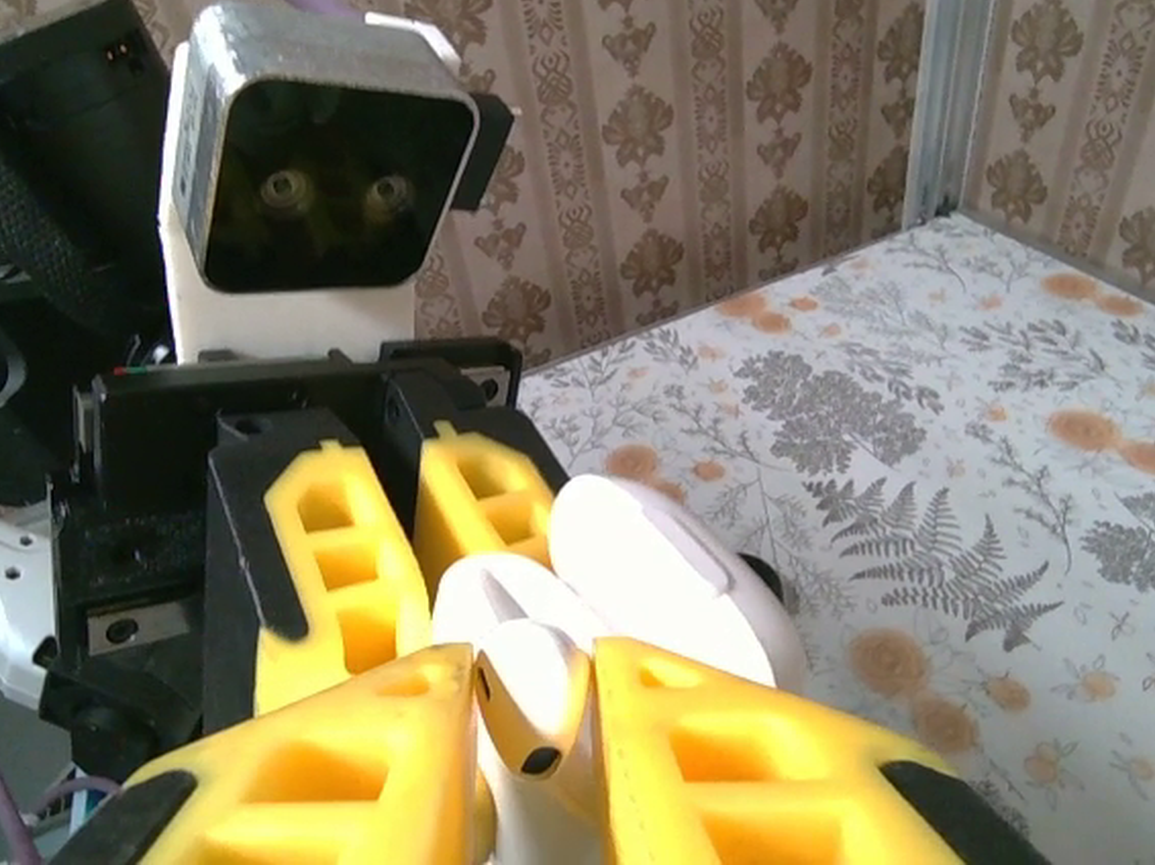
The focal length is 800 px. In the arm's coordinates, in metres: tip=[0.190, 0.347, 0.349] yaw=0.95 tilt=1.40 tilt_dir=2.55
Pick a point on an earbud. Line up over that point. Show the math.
Earbud: pixel (535, 692)
Where the gripper would land: (534, 678)
Offset right in the image: about 0.001 m
Offset up in the image: about -0.005 m
Image right, in the arm's axes = (cos(yaw), sin(yaw)) = (cos(0.95), sin(0.95)) = (0.582, 0.813)
Image up, in the arm's axes = (-sin(yaw), cos(yaw)) = (-0.813, 0.582)
Move = offset right * image right + offset up * image up = 0.001 * (0.582, 0.813) + (-0.005) * (-0.813, 0.582) = (0.005, -0.002) m
Goal = tip + move = (0.190, 0.347) + (0.005, -0.002) = (0.195, 0.345) m
Distance to move = sqrt(0.005^2 + (-0.002)^2) = 0.005 m
Lined up before the move (within 0.02 m)? 0.005 < 0.02, so yes
